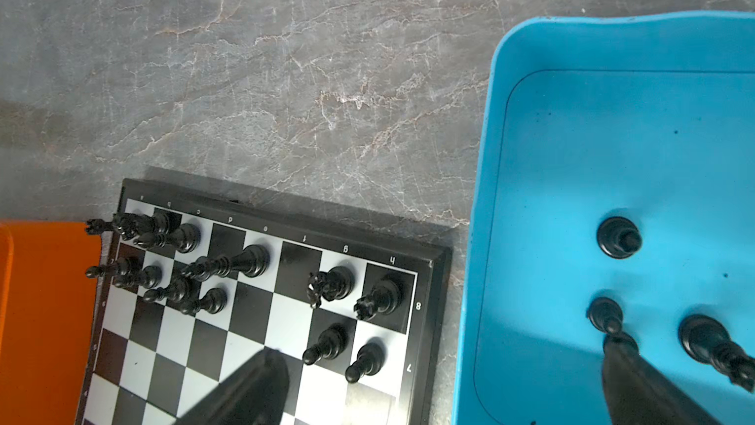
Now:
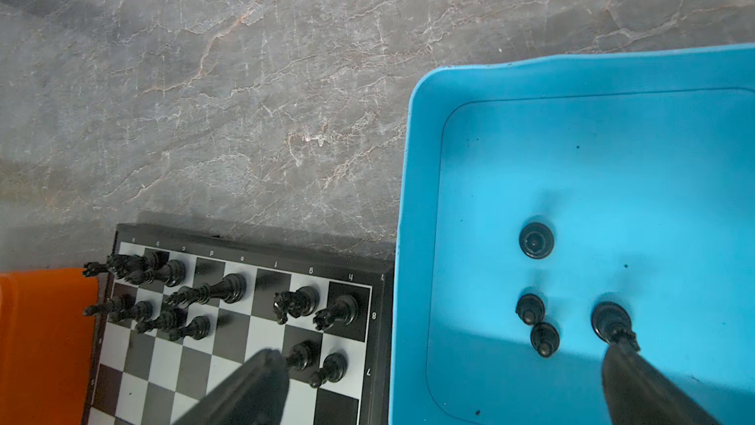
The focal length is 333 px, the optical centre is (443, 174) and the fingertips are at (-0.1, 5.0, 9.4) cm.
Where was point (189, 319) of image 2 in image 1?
[203, 290]
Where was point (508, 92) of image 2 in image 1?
[598, 59]
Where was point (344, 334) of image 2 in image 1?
[383, 324]
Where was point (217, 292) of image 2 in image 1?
[238, 265]
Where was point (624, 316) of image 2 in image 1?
[723, 334]
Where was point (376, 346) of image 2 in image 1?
[419, 340]
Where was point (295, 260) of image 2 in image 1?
[327, 235]
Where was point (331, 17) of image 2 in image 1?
out of view
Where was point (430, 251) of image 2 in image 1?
[489, 239]
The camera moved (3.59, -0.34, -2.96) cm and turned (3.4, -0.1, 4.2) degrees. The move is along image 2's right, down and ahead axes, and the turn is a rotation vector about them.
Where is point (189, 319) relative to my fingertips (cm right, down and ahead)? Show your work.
In image 1: (203, 290)
Lens distortion: small
Without the rotation = (203, 290) rotated by (-3.4, 0.1, -4.2) degrees = (208, 330)
Shift in x = 208 - 189 = 19 px
Pixels from centre = 208 - 443 = -235 px
Depth = (focal length * move right - pixels from centre * move ahead) / shift = (333 * 3.59 - (-235) * (-2.96)) / 19 = (1195.47 - 695.6) / 19 = 499.87 / 19 = 26.3 cm
Right of the camera ≈ -20.1 cm
Down from the camera ≈ 10.7 cm
Offset = (right, down, depth) - fingertips = (-20.1, 10.7, 26.3) - (-0.1, 5.0, 9.4) = (-20.0, 5.7, 16.9) cm
Between the fingers? no
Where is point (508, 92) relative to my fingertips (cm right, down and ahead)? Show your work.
In image 1: (598, 59)
Lens distortion: small
Without the rotation = (598, 59) rotated by (-3.4, 0.1, -4.2) degrees = (588, 70)
Shift in x = 588 - 508 = 80 px
Pixels from centre = 588 - 443 = 145 px
Depth = (focal length * move right - pixels from centre * move ahead) / shift = (333 * 3.59 - 145 * (-2.96)) / 80 = (1195.47 - (-429.2)) / 80 = 1624.67 / 80 = 20.3 cm
Right of the camera ≈ 4.0 cm
Down from the camera ≈ -4.7 cm
Offset = (right, down, depth) - fingertips = (4.0, -4.7, 20.3) - (-0.1, 5.0, 9.4) = (4.1, -9.7, 10.9) cm
Between the fingers? no
